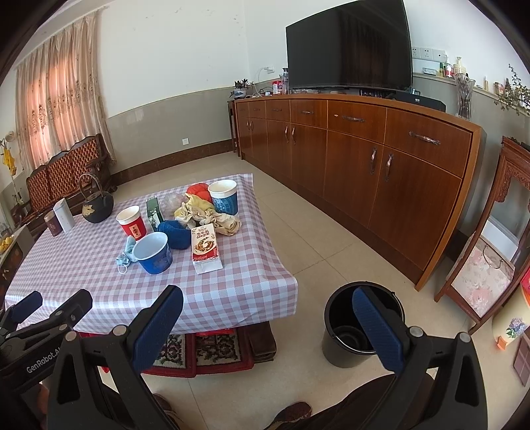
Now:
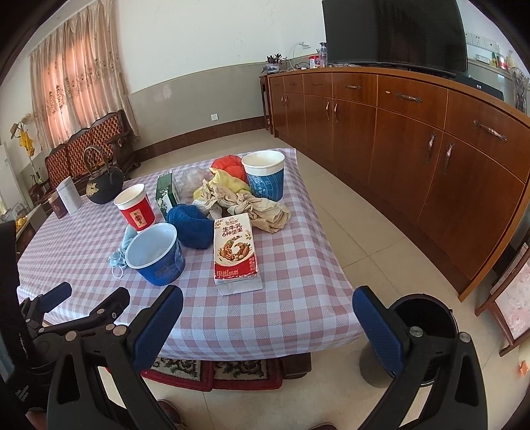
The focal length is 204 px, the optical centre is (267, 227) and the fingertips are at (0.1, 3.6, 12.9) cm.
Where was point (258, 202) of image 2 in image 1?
[219, 216]
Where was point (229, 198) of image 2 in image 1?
[200, 214]
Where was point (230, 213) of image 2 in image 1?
[201, 224]
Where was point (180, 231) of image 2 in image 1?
[169, 237]
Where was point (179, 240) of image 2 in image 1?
[168, 242]
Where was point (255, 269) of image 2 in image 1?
[217, 254]
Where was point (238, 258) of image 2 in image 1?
[207, 249]
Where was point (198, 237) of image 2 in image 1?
[180, 241]
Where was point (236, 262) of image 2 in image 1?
[205, 252]
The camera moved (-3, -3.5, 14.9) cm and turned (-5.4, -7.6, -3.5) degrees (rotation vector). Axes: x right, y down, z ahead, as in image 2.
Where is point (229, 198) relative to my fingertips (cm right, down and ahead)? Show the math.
Same point in image 1: (200, 214)
Lens distortion: small
With the camera's turn undone = (200, 214) rotated by (5.4, 7.6, 3.5) degrees = (230, 192)
Shift in y = 192 - 198 = -6 px, too small to triangulate
Depth ~ 30.9 cm
Right of the camera ~ -5.8 cm
Down from the camera ~ -4.6 cm
From the fingertips = (right, down, depth) - fingertips = (-5.8, -4.6, 30.9) - (0.1, 3.6, 12.9) = (-5.9, -8.2, 18.0) cm
Would closing now pinch that exact spot? no
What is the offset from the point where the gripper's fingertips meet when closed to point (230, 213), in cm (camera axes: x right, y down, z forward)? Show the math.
Same point in image 1: (201, 224)
Lens distortion: small
With the camera's turn undone = (201, 224) rotated by (5.4, 7.6, 3.5) degrees = (230, 202)
Shift in y = 202 - 213 = -11 px
Pixels from centre = 202 - 227 = -25 px
Depth = (focal length * move down - pixels from centre * move ahead) / shift = (204 * (-3.5) - (-25) * 14.9) / (-11) = (-714 - (-372.5)) / (-11) = -341.5 / (-11) = 31.0 cm
Right of the camera ~ -5.6 cm
Down from the camera ~ -2.3 cm
From the fingertips = (right, down, depth) - fingertips = (-5.6, -2.3, 31.0) - (0.1, 3.6, 12.9) = (-5.7, -5.9, 18.1) cm
Would closing now pinch that exact spot? no
